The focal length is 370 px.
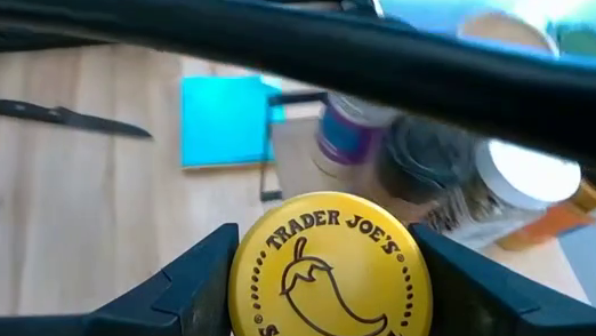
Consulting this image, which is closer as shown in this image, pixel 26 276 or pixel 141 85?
pixel 26 276

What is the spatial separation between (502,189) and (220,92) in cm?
36.7

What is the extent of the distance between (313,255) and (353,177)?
7.56 inches

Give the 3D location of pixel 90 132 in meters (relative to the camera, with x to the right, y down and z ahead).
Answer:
(-0.249, -0.043, 0.437)

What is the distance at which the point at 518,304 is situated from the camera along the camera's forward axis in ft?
0.20

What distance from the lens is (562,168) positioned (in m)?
0.17

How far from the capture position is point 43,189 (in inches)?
15.62

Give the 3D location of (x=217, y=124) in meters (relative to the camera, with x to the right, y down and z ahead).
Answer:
(-0.097, -0.053, 0.445)

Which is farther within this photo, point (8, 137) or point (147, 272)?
point (8, 137)

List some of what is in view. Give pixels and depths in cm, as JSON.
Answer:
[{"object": "yellow-lidded jar", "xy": [333, 284], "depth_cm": 8.3}]

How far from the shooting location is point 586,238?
1.34 meters

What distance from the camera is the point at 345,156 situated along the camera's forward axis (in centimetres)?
25.1

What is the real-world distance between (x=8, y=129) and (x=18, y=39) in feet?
0.42

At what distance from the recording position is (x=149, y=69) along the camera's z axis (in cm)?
49.1

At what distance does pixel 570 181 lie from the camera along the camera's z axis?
0.17 m

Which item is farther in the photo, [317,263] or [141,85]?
[141,85]

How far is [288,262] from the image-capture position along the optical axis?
85 mm

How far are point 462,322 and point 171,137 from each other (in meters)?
0.42
